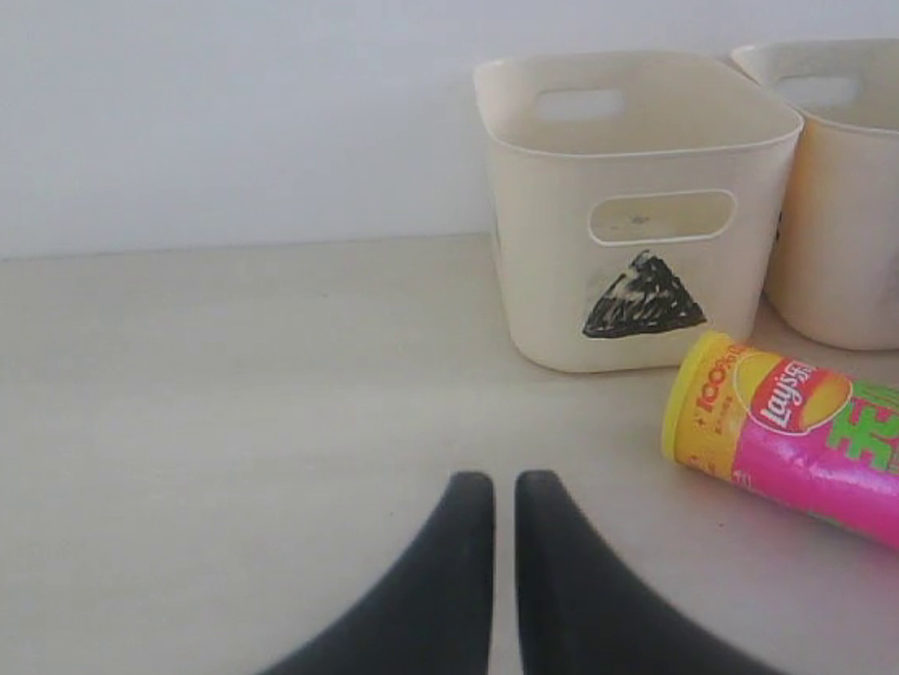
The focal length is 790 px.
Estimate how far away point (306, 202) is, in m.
0.668
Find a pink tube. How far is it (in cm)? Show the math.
Location: (872, 469)
Edge pixels: (837, 522), (889, 388)
Size in the image = sqrt((889 - 837)^2 + (522 - 388)^2) = 144 px
Actual size: about 6.1 cm
Depth = focal length * actual size / size in the image = 790 * 6.1 / 144 = 33.5 cm
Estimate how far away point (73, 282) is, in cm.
62.8
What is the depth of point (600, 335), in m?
0.474
